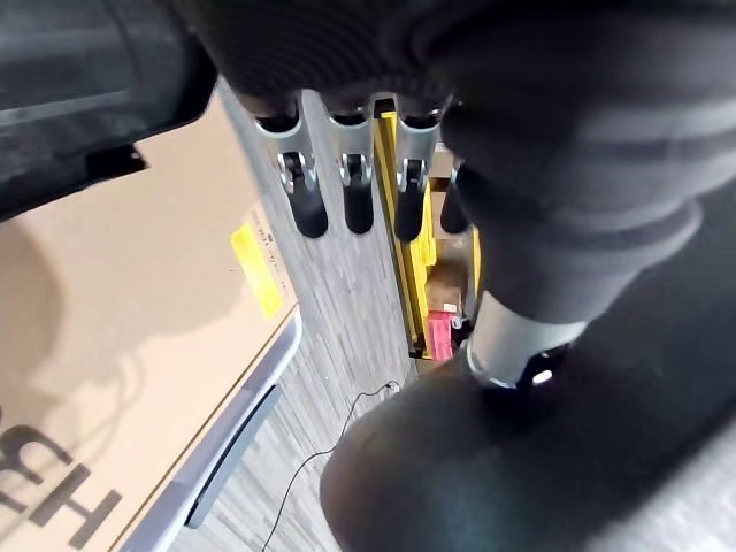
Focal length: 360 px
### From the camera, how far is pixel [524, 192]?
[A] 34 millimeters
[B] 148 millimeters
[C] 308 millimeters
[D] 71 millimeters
D

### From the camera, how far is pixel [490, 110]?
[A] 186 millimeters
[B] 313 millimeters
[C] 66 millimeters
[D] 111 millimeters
C

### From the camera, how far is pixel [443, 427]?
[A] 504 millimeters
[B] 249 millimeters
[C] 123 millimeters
C

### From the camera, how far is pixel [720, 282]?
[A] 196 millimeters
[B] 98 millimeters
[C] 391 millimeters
B

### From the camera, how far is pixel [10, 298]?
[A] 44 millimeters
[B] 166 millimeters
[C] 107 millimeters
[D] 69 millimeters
B

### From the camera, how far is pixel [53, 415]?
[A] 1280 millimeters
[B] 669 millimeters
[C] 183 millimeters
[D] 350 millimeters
C

